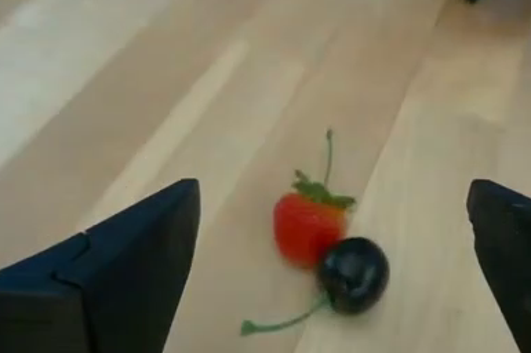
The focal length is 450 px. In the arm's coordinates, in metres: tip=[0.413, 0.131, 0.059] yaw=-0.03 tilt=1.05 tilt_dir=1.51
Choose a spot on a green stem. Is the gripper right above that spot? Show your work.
Green stem: pixel (250, 327)
Going straight down, the gripper lands at: (305, 294)
Error right in the picture: about -0.019 m
Error up in the picture: about -0.012 m
Picture right, in the arm's axes = (cos(yaw), sin(yaw)) = (cos(-0.03), sin(-0.03)) = (1.000, -0.030)
Picture up, in the arm's axes = (-sin(yaw), cos(yaw)) = (0.030, 1.000)
Move = error right * picture right + error up * picture up = -0.019 * (1.000, -0.030) + (-0.012) * (0.030, 1.000) = (-0.019, -0.011) m
Goal = tip + move = (0.413, 0.131) + (-0.019, -0.011) = (0.394, 0.120) m
Length of the move = sqrt((-0.019)^2 + (-0.011)^2) = 0.022 m
Lined up (within 0.02 m)? 0.022 >= 0.02, so no
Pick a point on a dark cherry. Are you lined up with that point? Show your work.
Dark cherry: pixel (355, 269)
Going straight down, the gripper lands at: (305, 294)
Error right in the picture: about 0.015 m
Error up in the picture: about 0.001 m
Picture right, in the arm's axes = (cos(yaw), sin(yaw)) = (cos(-0.03), sin(-0.03)) = (1.000, -0.030)
Picture up, in the arm's axes = (-sin(yaw), cos(yaw)) = (0.030, 1.000)
Move = error right * picture right + error up * picture up = 0.015 * (1.000, -0.030) + 0.001 * (0.030, 1.000) = (0.015, 0.001) m
Goal = tip + move = (0.413, 0.131) + (0.015, 0.001) = (0.428, 0.132) m
Length of the move = sqrt(0.015^2 + 0.001^2) = 0.015 m
Lined up (within 0.02 m)? 0.015 < 0.02, so yes
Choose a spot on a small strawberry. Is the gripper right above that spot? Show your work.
Small strawberry: pixel (309, 210)
Going straight down, the gripper lands at: (305, 294)
Error right in the picture: about 0.001 m
Error up in the picture: about 0.025 m
Picture right, in the arm's axes = (cos(yaw), sin(yaw)) = (cos(-0.03), sin(-0.03)) = (1.000, -0.030)
Picture up, in the arm's axes = (-sin(yaw), cos(yaw)) = (0.030, 1.000)
Move = error right * picture right + error up * picture up = 0.001 * (1.000, -0.030) + 0.025 * (0.030, 1.000) = (0.002, 0.025) m
Goal = tip + move = (0.413, 0.131) + (0.002, 0.025) = (0.415, 0.156) m
Length of the move = sqrt(0.002^2 + 0.025^2) = 0.025 m
Lined up (within 0.02 m)? 0.025 >= 0.02, so no
